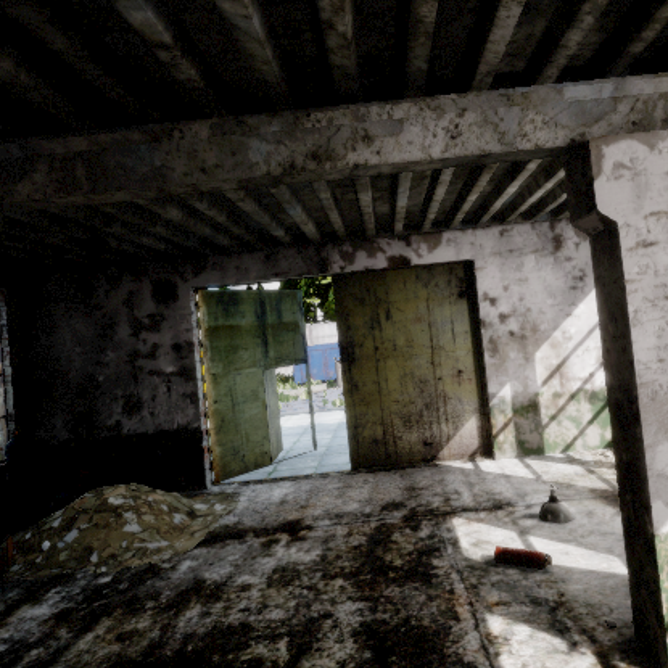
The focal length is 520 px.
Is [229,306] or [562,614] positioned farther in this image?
[229,306]

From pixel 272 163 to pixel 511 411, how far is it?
7.49 metres

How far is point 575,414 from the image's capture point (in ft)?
31.3

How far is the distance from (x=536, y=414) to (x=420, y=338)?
2.66 meters

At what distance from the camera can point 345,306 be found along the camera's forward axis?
10.3m

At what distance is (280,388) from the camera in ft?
95.8

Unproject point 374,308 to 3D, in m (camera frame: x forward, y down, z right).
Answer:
(10.22, -0.52, 0.83)

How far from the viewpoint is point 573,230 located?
375 inches

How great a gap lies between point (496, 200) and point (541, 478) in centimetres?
457

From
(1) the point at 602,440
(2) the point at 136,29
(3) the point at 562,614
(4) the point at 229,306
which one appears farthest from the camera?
(4) the point at 229,306

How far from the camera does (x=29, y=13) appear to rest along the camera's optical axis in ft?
9.13

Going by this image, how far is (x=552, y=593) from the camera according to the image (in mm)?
4885

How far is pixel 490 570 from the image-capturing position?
18.1 feet

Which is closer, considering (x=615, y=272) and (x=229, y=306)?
(x=615, y=272)

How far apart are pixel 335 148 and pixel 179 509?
6830 mm

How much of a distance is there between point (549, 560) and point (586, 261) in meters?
6.23

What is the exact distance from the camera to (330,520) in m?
7.70

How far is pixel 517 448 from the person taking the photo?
31.7ft

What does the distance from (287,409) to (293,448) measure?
23.9ft

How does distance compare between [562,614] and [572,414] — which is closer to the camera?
[562,614]

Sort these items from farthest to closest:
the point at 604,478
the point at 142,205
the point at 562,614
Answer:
the point at 604,478 → the point at 142,205 → the point at 562,614

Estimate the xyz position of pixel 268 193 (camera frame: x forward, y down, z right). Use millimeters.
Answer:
(6980, -1888, -864)

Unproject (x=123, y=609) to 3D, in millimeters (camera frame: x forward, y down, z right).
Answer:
(5909, 2940, -2225)
